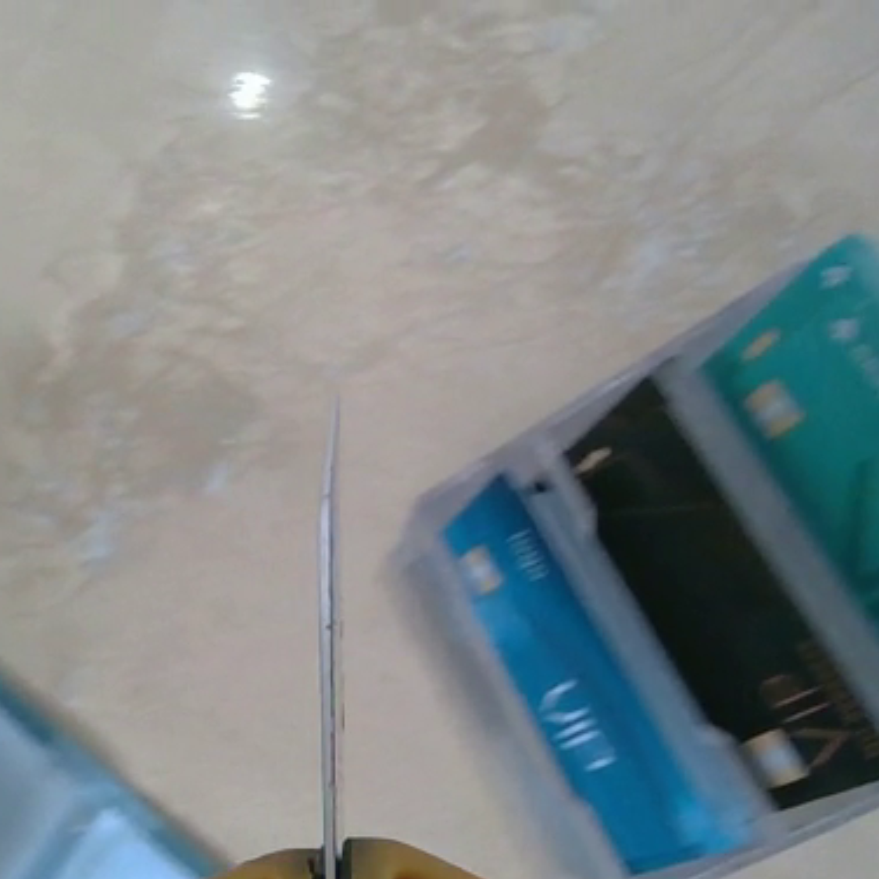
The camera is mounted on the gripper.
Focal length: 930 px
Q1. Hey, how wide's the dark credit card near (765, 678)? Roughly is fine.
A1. 0.03 m

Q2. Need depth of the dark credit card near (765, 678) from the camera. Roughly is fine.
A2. 0.19 m

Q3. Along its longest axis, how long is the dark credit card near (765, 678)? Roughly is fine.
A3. 0.09 m

